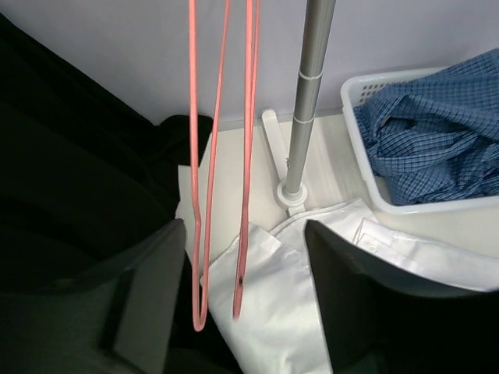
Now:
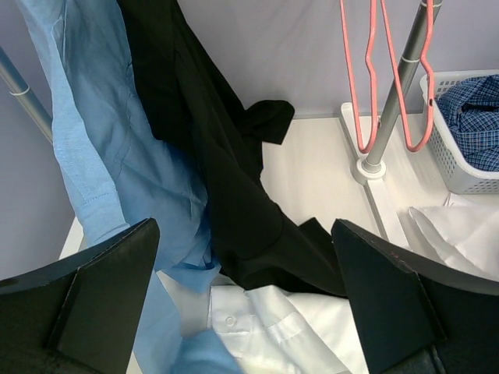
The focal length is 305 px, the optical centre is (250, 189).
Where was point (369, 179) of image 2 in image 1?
[290, 207]
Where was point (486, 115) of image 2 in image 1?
[404, 135]
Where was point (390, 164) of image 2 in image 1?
[314, 181]
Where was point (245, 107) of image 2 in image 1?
[156, 124]
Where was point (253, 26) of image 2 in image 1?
[136, 47]
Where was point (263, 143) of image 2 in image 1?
[179, 166]
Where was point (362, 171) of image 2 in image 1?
[282, 199]
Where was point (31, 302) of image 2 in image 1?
on the gripper
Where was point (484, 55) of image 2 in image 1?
[408, 54]
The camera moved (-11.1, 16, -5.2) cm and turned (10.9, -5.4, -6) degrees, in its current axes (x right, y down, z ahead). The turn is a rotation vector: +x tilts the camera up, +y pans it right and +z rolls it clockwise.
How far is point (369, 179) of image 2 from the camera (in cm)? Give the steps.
In image 1: (290, 207)
Lens distortion: small
Corrected for the turn = (290, 207) rotated by (-10.9, 5.4, 6) degrees = (316, 273)
Shift in y = 273 - 179 = 94 px
Pixels from centre = 273 - 189 = 84 px
Depth = (focal length * move down - pixels from centre * move ahead) / shift = (305 * 16 - 84 * (-5.2)) / 94 = (4880 - (-436.8)) / 94 = 5316.8 / 94 = 56.6 cm
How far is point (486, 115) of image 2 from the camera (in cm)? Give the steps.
In image 1: (404, 135)
Lens distortion: small
Corrected for the turn = (404, 135) rotated by (-10.9, 5.4, 6) degrees = (442, 211)
Shift in y = 211 - 115 = 96 px
Pixels from centre = 211 - 189 = 22 px
Depth = (focal length * move down - pixels from centre * move ahead) / shift = (305 * 16 - 22 * (-5.2)) / 96 = (4880 - (-114.4)) / 96 = 4994.4 / 96 = 52.0 cm
